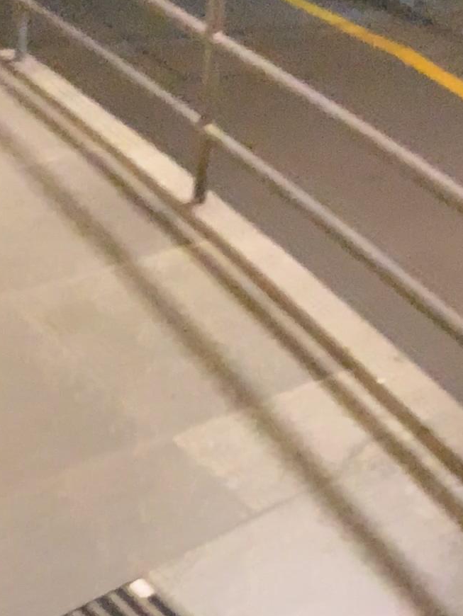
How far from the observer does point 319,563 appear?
2.05 m

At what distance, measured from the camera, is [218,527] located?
212 centimetres

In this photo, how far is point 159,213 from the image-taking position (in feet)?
10.8

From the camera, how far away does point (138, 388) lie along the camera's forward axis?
2507mm

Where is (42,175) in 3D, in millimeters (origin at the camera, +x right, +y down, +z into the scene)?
(-571, -399, 3472)

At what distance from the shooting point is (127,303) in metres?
2.83

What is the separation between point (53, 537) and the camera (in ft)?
6.73

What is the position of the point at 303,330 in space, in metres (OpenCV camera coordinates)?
(0.17, 0.05, 2.78)

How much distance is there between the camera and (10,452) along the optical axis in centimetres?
226

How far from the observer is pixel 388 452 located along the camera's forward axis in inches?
93.3

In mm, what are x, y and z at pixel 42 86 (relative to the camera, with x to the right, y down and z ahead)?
(-672, -788, 4108)

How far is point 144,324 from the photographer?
2.75 metres
